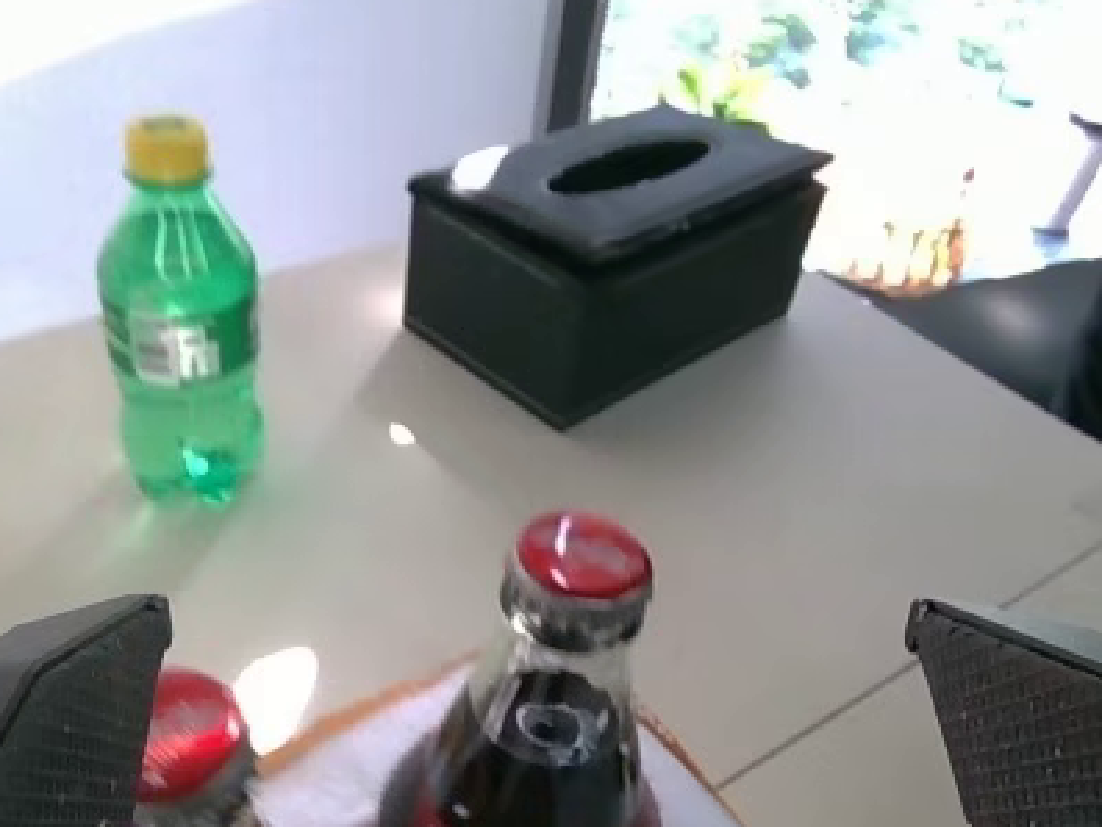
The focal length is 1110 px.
Work out how far the black tissue box is from the camera's viewpoint. Roughly is fine. -> 53 cm
Does the yellow cap surpass 6.1 cm in width? Write 1 for yes and 0 for no. -> 0
distance camera the yellow cap
Roughly is fine. -> 42 cm
In the actual world, the yellow cap is how far from the black tissue box? Roughly is fine. -> 22 cm
